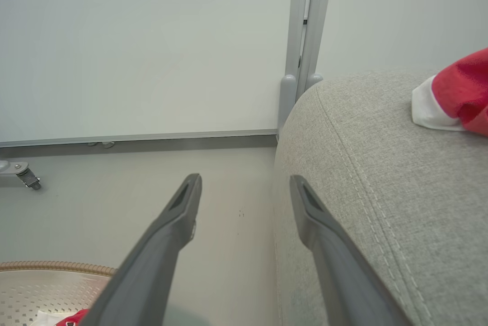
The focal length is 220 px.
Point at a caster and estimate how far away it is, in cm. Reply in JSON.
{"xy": [27, 177], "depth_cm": 58.4}
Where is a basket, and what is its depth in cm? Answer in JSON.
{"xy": [13, 289], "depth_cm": 31.4}
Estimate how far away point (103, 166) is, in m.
0.68
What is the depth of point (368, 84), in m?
0.23
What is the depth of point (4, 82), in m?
0.55
